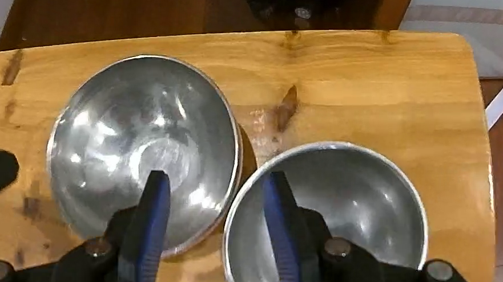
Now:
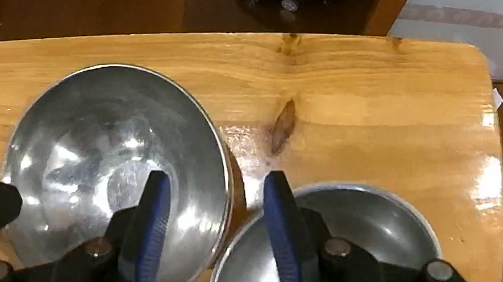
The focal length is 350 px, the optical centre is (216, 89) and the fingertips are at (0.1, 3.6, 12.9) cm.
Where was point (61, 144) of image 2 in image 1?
[100, 124]
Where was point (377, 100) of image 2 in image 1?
[369, 84]
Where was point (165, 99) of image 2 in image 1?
[189, 84]
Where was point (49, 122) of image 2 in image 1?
[88, 108]
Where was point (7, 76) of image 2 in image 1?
[46, 75]
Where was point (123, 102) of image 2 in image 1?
[153, 87]
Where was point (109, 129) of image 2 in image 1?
[142, 110]
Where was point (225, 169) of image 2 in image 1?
[236, 145]
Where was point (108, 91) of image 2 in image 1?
[140, 78]
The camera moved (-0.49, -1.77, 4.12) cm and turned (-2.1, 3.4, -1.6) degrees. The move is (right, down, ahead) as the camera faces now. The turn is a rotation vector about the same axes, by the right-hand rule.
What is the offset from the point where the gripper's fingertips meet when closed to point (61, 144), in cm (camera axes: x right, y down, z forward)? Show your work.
In image 1: (100, 124)
Lens distortion: too large to triangulate
Depth ~ 17.3 cm
Right of the camera ~ -8.3 cm
Down from the camera ~ 3.0 cm
Offset = (right, down, depth) - fingertips = (-8.3, 3.0, 17.3) - (0.1, 3.6, 12.9) = (-8.4, -0.6, 4.4) cm
Between the fingers? no
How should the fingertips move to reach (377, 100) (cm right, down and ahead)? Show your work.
In image 1: (369, 84)
Lens distortion: significant, but it mostly cancels in the depth
Corrected for the turn = (369, 84) rotated by (2.1, -3.4, 1.6) degrees = (345, 75)
Disparity in x = 345 - 377 = -32 px
Pixels from centre = 345 - 216 = 129 px
Depth = (focal length * move right - pixels from centre * move ahead) / disparity = (350 * (-0.49) - 129 * 4.12) / (-32) = (-171.5 - 531.48) / (-32) = -702.98 / (-32) = 22.0 cm
Right of the camera ~ 11.0 cm
Down from the camera ~ 0.8 cm
Offset = (right, down, depth) - fingertips = (11.0, 0.8, 22.0) - (0.1, 3.6, 12.9) = (10.9, -2.8, 9.1) cm
Between the fingers? no
